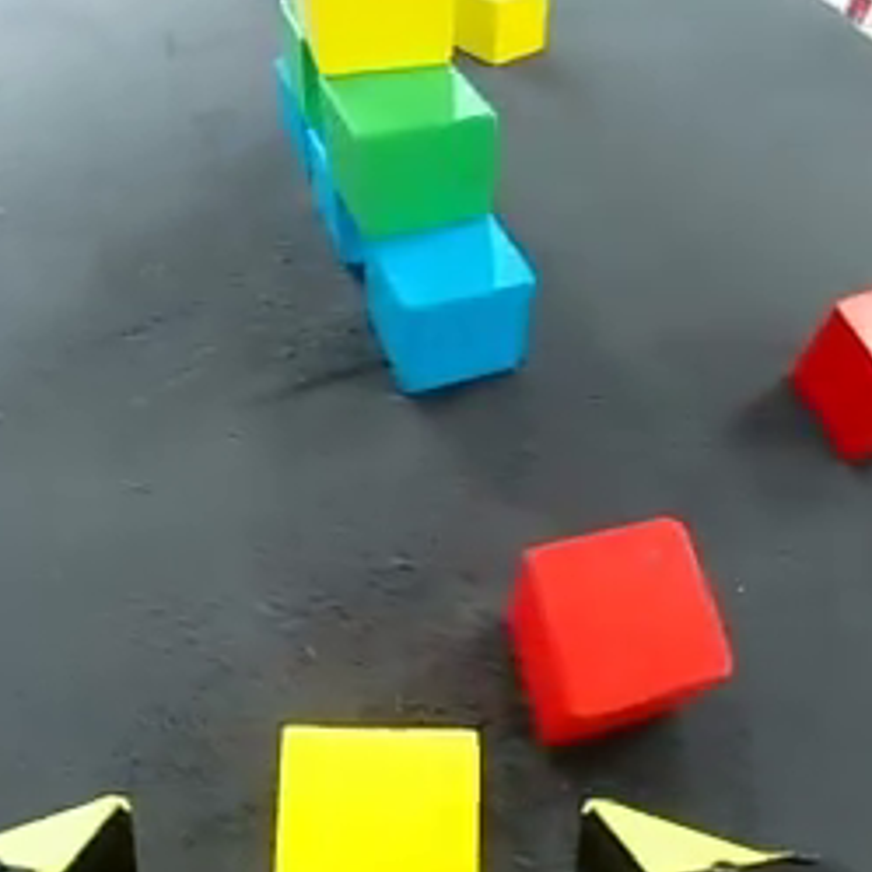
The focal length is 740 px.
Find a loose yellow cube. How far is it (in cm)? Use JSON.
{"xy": [372, 821], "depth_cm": 10.6}
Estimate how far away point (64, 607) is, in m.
0.155
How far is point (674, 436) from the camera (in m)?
0.165
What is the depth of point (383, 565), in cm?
15.5
